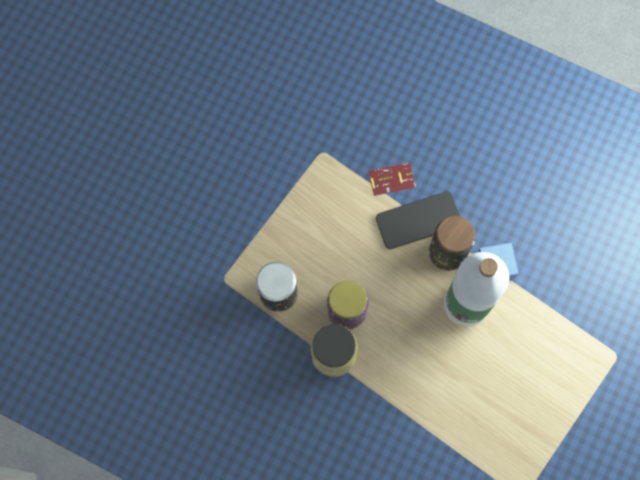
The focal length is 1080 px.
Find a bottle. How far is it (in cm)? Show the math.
Position in the image: (476, 289)
Edges: (454, 279), (497, 300)
Size in pixels = √((497 − 454)² + (300 − 279)²) = 48 px
True size ≈ 8.1 cm
Distance = focal length × true size ÷ size in pixels = 1080 × 8.1 ÷ 48 = 182.2 cm
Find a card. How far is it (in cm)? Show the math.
Position in the image: (391, 179)
Edges: (371, 183), (412, 175)
Size in pixels = √((412 − 371)² + (183 − 175)²) = 42 px
True size ≈ 8.4 cm
Distance = focal length × true size ÷ size in pixels = 1080 × 8.4 ÷ 42 = 216.0 cm
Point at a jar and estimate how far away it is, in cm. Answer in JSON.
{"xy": [451, 242], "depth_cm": 195.7}
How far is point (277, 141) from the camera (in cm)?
216.2
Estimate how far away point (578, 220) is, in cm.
211.2
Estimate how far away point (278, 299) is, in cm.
196.7
